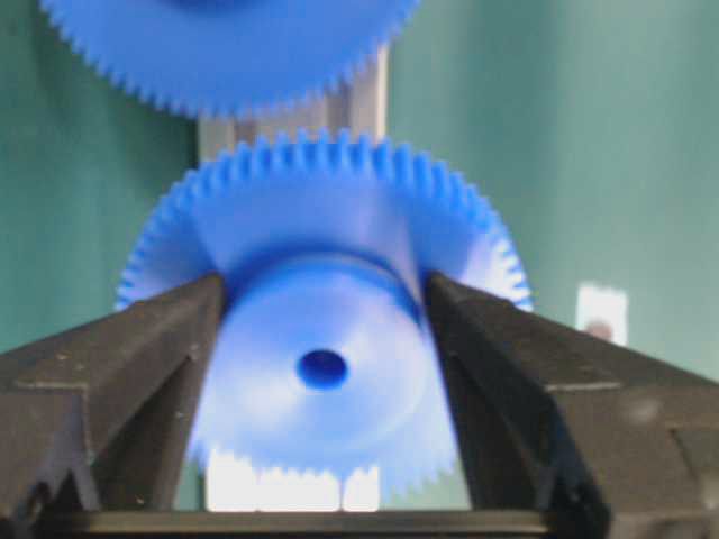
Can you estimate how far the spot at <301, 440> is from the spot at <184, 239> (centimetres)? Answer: Roughly 5.1 cm in a straight line.
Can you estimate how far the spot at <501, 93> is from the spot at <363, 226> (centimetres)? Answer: Roughly 9.5 cm in a straight line.
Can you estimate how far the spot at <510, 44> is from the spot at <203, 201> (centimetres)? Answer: Roughly 11.9 cm in a straight line.
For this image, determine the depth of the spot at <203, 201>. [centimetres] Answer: 14.7 cm, roughly.
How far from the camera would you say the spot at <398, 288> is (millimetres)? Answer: The depth is 151 mm.
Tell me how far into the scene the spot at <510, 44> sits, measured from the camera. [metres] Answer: It's about 0.217 m away.
